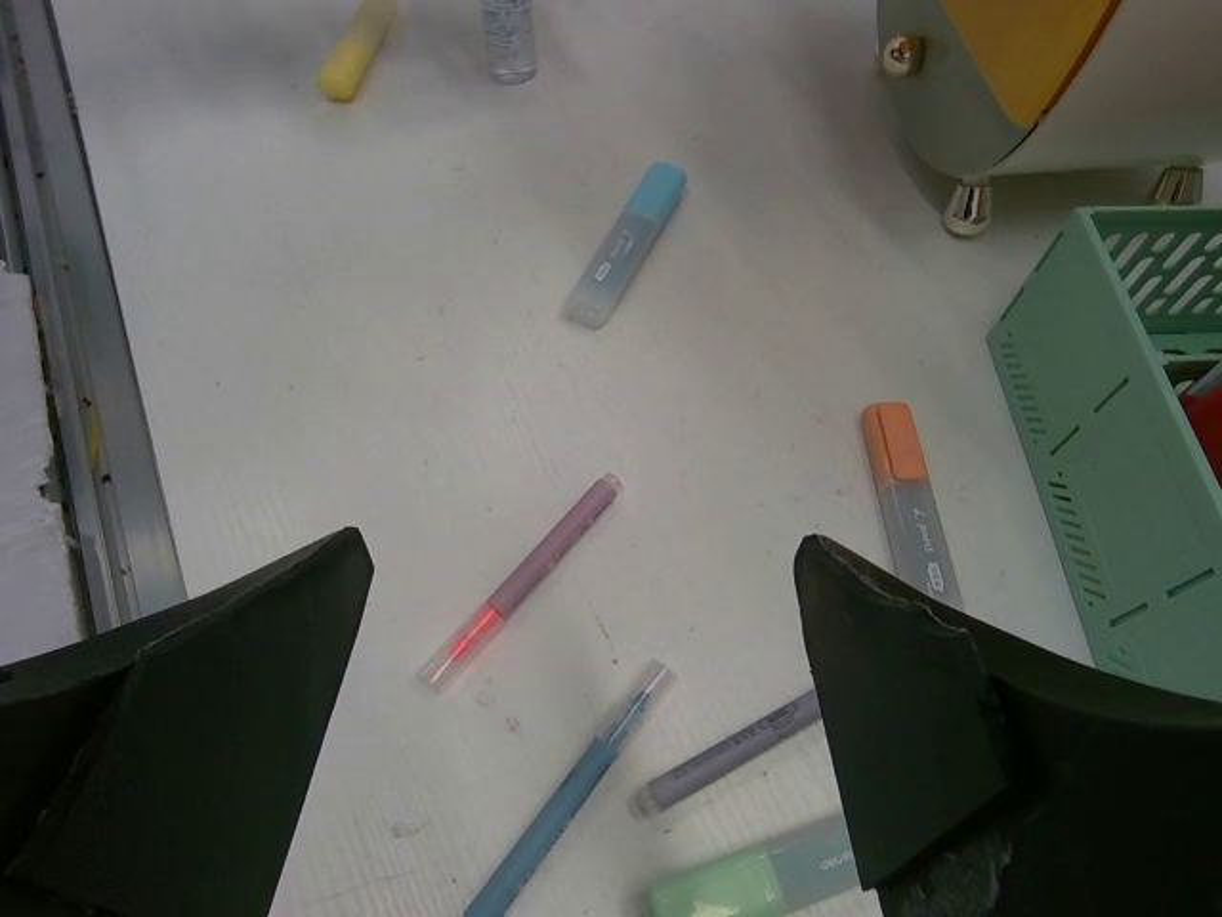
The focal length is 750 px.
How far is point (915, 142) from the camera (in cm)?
42.8
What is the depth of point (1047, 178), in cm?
45.3
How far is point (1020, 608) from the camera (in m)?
0.321
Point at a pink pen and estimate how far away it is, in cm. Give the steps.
Pixel: (526, 579)
Endpoints: (427, 685), (618, 479)
Size in the image = √((618 - 427)² + (685 - 479)²) = 281 px
True size ≈ 12.2 cm
Distance from the camera = focal length × true size / size in the image = 750 × 12.2 / 281 = 32.6 cm
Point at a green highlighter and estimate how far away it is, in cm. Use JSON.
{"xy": [764, 883], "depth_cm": 25.7}
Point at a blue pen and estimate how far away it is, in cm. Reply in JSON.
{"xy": [569, 789], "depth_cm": 27.8}
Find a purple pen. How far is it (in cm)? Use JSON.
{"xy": [736, 746], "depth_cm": 28.7}
